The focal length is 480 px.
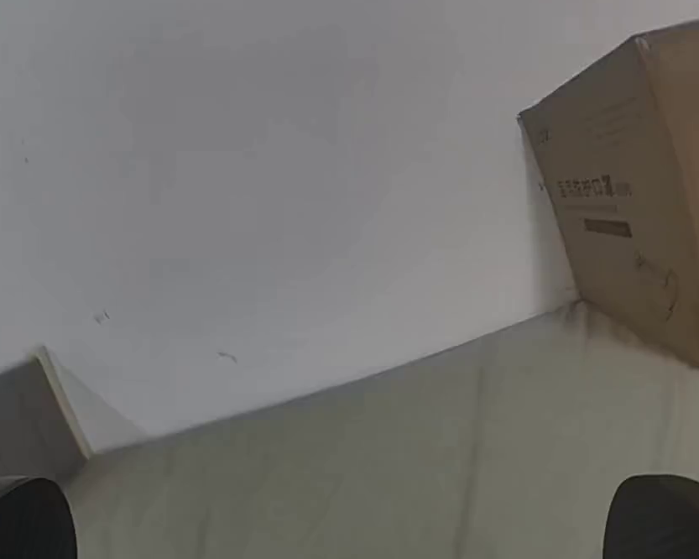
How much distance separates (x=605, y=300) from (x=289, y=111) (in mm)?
898

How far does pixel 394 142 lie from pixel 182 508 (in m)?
0.956

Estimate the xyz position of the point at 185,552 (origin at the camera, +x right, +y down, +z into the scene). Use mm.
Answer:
(-252, 428, 638)

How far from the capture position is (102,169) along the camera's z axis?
122.2 cm

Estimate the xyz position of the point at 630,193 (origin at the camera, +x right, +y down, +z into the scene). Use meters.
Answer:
(0.476, -0.141, 0.709)

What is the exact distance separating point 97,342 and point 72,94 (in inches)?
29.68

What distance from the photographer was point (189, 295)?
1.256 meters

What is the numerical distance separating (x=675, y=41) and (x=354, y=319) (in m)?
0.951

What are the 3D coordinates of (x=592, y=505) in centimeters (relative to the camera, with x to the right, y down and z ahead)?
(27.9, 26.1, 46.5)

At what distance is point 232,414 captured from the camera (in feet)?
4.239

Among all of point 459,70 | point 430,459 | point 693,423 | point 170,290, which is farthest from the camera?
point 170,290

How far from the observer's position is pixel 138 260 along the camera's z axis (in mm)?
1252

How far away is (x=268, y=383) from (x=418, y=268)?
1.665 feet

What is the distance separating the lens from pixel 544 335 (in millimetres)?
1036

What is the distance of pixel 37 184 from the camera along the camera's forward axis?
1.240 meters

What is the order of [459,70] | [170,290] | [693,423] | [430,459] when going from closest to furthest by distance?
[693,423], [430,459], [459,70], [170,290]

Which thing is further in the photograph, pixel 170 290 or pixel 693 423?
pixel 170 290

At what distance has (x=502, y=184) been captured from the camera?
3.797ft

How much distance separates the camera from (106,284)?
49.96 inches

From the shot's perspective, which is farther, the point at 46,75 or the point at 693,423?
the point at 46,75

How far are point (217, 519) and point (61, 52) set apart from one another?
4.476 ft

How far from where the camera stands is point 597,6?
1.051 meters
